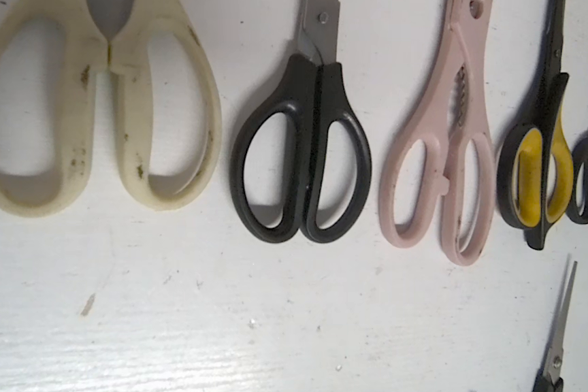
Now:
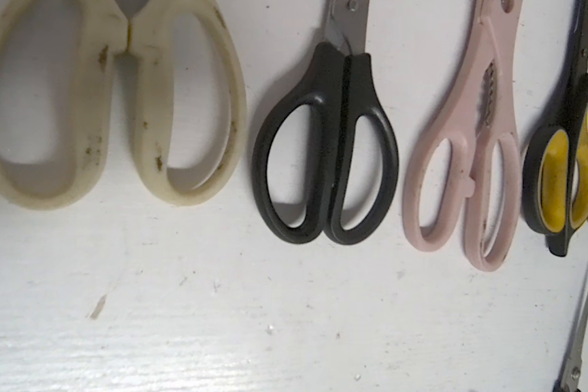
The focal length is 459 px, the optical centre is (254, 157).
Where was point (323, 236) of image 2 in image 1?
[300, 235]
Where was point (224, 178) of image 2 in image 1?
[202, 183]
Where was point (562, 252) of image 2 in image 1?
[539, 246]
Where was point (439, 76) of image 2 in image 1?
[411, 81]
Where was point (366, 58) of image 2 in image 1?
[337, 67]
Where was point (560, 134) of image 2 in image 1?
[533, 132]
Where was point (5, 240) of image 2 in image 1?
[0, 245]
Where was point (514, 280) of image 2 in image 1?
[492, 273]
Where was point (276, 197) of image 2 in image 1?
[254, 200]
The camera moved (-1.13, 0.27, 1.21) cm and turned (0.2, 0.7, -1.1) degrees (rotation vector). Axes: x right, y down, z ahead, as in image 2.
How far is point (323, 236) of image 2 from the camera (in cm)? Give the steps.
Match in image 1: (300, 235)
Lens distortion: small
Corrected for the turn = (300, 235) rotated by (-0.2, -0.7, 1.1) degrees = (293, 237)
Disparity in x = 293 - 323 = -30 px
Pixels from centre = 293 - 254 = 39 px
Depth = (focal length * move right - pixels from centre * move ahead) / disparity = (459 * (-1.13) - 39 * 1.21) / (-30) = (-518.67 - 47.19) / (-30) = -565.86 / (-30) = 18.9 cm
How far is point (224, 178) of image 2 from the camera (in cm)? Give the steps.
Match in image 1: (202, 183)
Lens distortion: small
Corrected for the turn = (202, 183) rotated by (-0.2, -0.7, 1.1) degrees = (196, 184)
Disparity in x = 196 - 224 = -28 px
Pixels from centre = 196 - 254 = -58 px
Depth = (focal length * move right - pixels from centre * move ahead) / disparity = (459 * (-1.13) - (-58) * 1.21) / (-28) = (-518.67 - (-70.18)) / (-28) = -448.49 / (-28) = 16.0 cm
